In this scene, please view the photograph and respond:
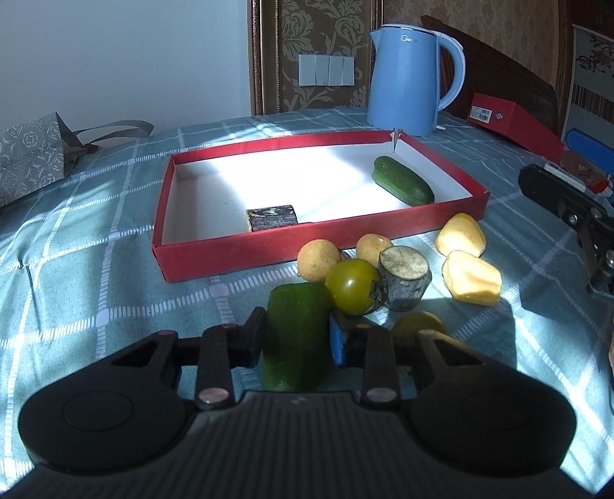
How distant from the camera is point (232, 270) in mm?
199

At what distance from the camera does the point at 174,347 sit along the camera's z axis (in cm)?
8.5

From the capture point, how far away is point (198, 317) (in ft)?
0.56

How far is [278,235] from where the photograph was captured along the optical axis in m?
0.19

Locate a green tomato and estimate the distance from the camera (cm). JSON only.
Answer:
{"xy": [352, 286], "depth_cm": 15.7}

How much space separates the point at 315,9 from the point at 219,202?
25.19 inches

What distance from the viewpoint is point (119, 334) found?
5.94 inches

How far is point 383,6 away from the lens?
1.975 feet

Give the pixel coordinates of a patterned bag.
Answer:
(27, 157)

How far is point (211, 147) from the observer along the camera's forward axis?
0.32 meters

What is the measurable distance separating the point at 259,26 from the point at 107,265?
0.62 metres

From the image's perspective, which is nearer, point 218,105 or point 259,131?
point 259,131

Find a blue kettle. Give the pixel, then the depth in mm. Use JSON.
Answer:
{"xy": [406, 81], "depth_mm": 461}

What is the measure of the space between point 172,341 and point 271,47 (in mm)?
702

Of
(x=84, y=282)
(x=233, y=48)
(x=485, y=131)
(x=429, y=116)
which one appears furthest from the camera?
(x=485, y=131)

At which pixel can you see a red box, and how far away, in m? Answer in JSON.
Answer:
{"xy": [514, 123], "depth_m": 0.515}

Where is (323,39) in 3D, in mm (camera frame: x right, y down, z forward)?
(67, -540, 613)

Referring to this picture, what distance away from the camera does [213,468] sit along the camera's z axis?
3.7 centimetres

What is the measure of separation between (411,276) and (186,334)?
140 mm

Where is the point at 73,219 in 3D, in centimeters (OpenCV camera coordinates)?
(-26.7, -2.9, 26.2)

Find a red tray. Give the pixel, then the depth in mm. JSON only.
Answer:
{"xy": [238, 257], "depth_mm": 192}

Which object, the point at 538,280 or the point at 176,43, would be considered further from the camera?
the point at 176,43

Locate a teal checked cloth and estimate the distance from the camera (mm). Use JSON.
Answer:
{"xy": [115, 246], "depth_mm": 220}
